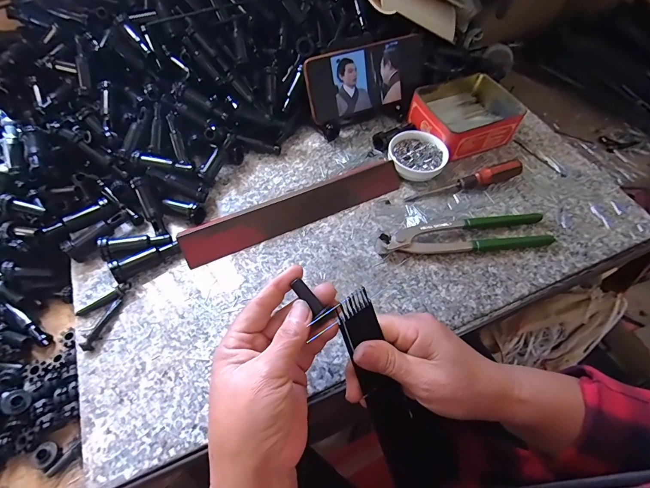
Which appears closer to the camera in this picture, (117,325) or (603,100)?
(117,325)

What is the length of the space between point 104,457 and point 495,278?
38.8 centimetres

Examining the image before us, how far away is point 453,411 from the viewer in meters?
0.24

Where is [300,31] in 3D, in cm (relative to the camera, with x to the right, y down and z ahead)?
(-3.3, -29.3, 47.1)

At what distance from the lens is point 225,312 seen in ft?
1.09

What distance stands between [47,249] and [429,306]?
1.267ft

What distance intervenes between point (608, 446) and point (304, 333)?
24.8 cm

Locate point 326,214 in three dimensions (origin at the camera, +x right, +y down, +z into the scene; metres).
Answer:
(0.001, -0.035, 0.398)

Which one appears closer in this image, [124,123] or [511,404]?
[511,404]

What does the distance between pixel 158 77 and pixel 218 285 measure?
287 mm

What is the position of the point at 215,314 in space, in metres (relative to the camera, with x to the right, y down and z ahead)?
(-0.106, 0.068, 0.331)

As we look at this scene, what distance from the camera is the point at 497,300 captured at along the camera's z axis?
352 mm

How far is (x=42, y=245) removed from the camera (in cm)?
33.9

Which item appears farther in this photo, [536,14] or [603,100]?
[536,14]

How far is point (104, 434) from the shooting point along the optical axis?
273 mm

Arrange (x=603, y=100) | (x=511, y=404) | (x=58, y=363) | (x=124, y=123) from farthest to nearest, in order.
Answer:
(x=603, y=100)
(x=124, y=123)
(x=58, y=363)
(x=511, y=404)

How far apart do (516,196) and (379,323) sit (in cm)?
28.9

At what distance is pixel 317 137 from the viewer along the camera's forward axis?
0.47 m

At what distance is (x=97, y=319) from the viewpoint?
1.061 feet

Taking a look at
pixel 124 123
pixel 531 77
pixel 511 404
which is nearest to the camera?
pixel 511 404

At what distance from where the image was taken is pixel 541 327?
2.686ft

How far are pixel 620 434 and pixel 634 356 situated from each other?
3.671 ft

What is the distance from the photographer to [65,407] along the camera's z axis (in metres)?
0.29
